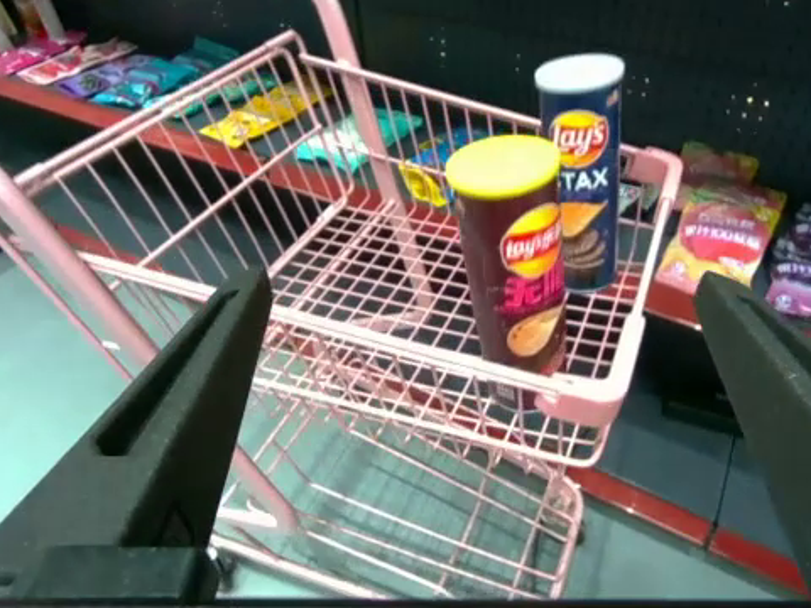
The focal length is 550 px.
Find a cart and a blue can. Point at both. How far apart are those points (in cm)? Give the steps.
Cart: at (563, 406), depth: about 32.5 cm
Blue can: at (587, 162), depth: about 45.4 cm
Offset in the image plane: about 18.7 cm
Depth offset = 45.4 - 32.5 = 12.9 cm
Distance = sqrt(offset in the image plane^2 + depth offset^2) = sqrt(18.7^2 + 12.9^2) = 22.7 cm
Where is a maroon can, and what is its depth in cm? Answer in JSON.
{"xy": [524, 255], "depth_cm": 34.2}
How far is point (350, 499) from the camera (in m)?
1.043
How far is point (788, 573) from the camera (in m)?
0.862
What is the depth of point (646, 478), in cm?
96.1
